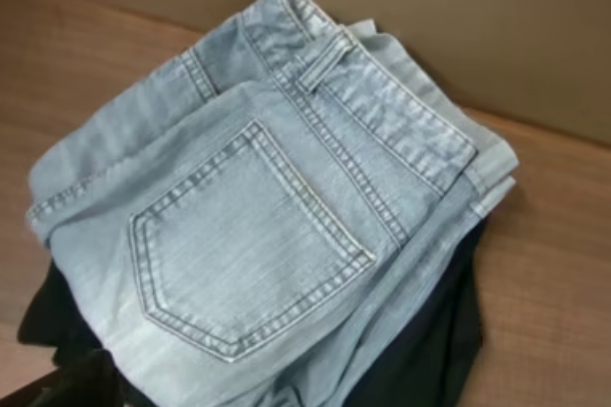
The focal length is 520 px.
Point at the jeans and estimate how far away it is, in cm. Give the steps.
Position in the image: (264, 208)
Edges: (129, 89), (398, 334)
Span in the image = √((398 − 129)² + (334 − 89)²) = 364 px
Real span ≈ 24.9 cm
Depth = focal length × real span ÷ span in the image = 520 × 24.9 ÷ 364 = 35.6 cm
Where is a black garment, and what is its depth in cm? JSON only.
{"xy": [409, 385], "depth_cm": 33.6}
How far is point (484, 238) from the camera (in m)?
0.412
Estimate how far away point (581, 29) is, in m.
0.317
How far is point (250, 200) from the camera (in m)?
0.349
